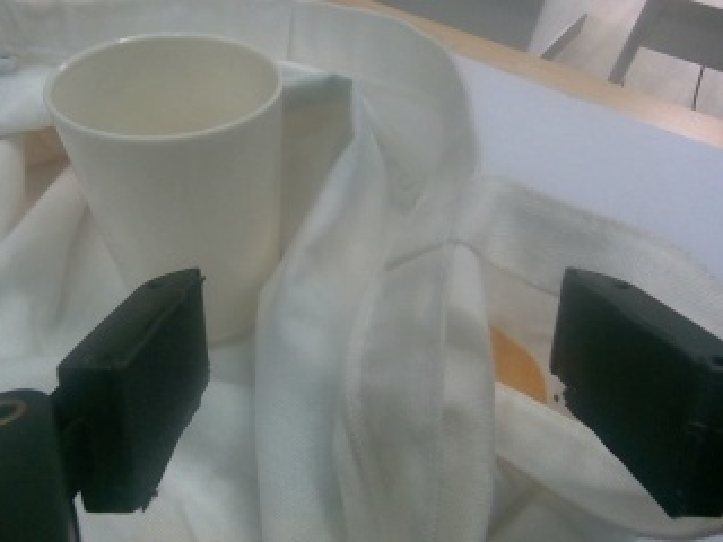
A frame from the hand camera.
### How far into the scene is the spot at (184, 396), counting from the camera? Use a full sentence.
The camera's distance to the spot at (184, 396) comes out to 8.1 centimetres.

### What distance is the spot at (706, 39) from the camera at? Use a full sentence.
The spot at (706, 39) has a depth from the camera of 144.1 centimetres.

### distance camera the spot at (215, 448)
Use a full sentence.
The spot at (215, 448) has a depth from the camera of 16.9 centimetres.

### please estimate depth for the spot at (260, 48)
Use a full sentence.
Measured from the camera, the spot at (260, 48) is 22.2 centimetres away.

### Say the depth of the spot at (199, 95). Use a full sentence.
The z-distance from the camera to the spot at (199, 95) is 18.6 centimetres.

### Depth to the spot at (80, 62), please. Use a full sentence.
From where the picture was taken, the spot at (80, 62) is about 15.6 centimetres away.

